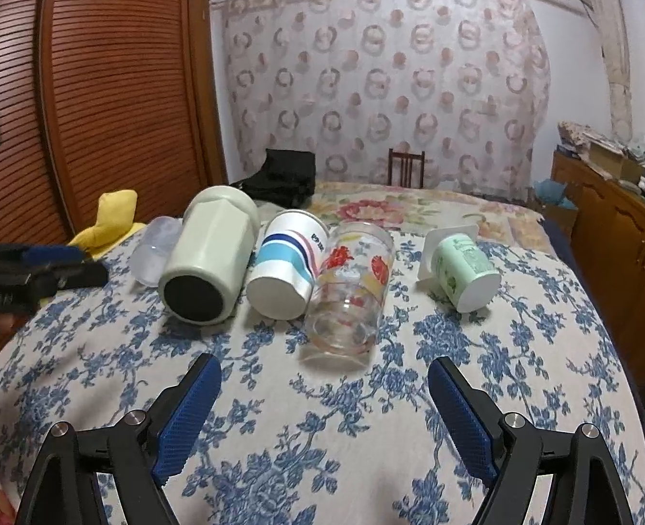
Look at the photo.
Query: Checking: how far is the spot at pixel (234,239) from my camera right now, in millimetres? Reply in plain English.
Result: The depth of the spot at pixel (234,239) is 259 mm.
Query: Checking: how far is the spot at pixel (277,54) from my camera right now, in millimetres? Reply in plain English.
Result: The depth of the spot at pixel (277,54) is 1684 mm.
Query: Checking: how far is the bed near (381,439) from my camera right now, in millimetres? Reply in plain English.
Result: The depth of the bed near (381,439) is 152 mm.
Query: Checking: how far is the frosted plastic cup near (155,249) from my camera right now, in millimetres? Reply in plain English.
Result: The depth of the frosted plastic cup near (155,249) is 284 mm.
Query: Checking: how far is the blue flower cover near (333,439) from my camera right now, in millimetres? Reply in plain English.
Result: The depth of the blue flower cover near (333,439) is 155 mm.
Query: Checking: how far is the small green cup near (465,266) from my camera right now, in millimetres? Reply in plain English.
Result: The depth of the small green cup near (465,266) is 224 mm.
